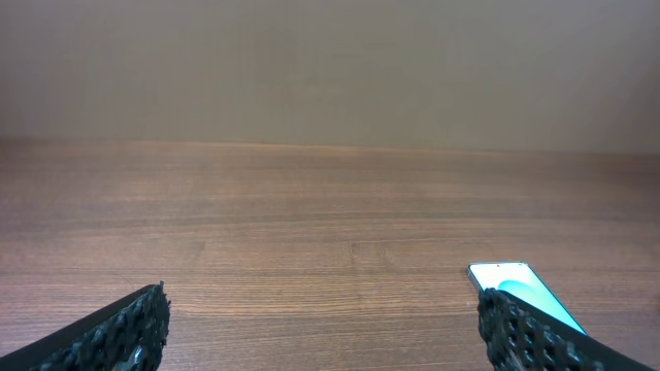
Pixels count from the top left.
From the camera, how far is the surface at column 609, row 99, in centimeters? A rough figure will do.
Depth: 63 centimeters.
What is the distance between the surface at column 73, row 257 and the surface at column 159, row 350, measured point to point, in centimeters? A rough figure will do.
Somewhere around 33 centimeters.
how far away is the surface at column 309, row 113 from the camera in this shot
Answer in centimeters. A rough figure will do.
Its depth is about 59 centimeters.
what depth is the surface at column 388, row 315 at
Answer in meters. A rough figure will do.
Looks like 0.30 meters.
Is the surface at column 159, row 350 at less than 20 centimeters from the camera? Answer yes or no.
Yes.
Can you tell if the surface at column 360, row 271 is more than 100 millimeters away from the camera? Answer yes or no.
Yes.
